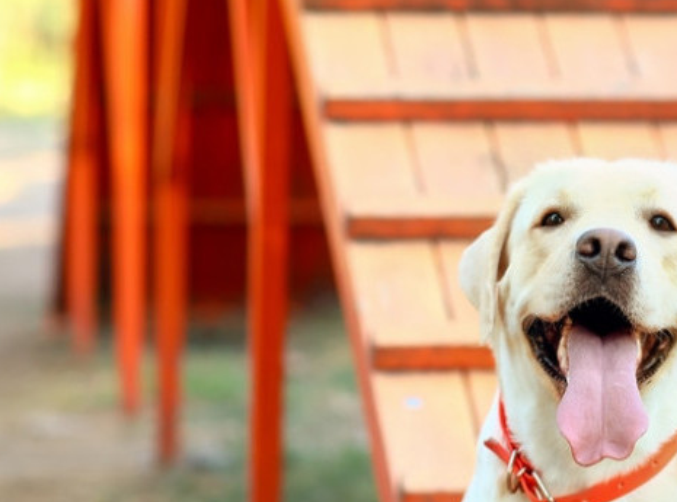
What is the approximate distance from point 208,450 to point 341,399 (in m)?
1.48

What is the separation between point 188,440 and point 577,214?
6735 millimetres

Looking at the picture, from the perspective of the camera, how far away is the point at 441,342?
3999 millimetres

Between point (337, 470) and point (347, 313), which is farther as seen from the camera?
point (337, 470)

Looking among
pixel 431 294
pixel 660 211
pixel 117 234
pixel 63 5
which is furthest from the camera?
pixel 63 5

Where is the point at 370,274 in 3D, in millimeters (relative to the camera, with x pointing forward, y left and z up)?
(4183, -80, -58)

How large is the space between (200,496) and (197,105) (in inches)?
186

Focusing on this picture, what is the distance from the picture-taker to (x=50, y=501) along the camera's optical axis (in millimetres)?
8021

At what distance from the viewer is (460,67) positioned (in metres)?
4.64

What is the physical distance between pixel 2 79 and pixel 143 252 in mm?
38809

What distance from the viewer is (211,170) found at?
1241 cm

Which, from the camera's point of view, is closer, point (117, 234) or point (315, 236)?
point (117, 234)

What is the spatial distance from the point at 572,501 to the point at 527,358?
25 cm

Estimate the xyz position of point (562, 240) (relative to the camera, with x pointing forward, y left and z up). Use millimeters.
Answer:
(2560, -342, 16)

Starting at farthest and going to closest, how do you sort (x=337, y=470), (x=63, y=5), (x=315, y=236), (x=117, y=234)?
(x=63, y=5) > (x=315, y=236) > (x=117, y=234) > (x=337, y=470)

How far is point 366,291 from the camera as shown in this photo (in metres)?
4.14

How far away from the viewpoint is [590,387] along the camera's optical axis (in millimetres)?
2548

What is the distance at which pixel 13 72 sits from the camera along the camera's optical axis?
159ft

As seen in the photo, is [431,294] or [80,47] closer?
[431,294]

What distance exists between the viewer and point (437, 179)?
4380 millimetres

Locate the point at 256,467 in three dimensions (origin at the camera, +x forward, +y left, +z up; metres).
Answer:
(5.99, 0.29, -0.77)

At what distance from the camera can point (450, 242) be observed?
4280mm

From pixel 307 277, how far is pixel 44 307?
2.75 m
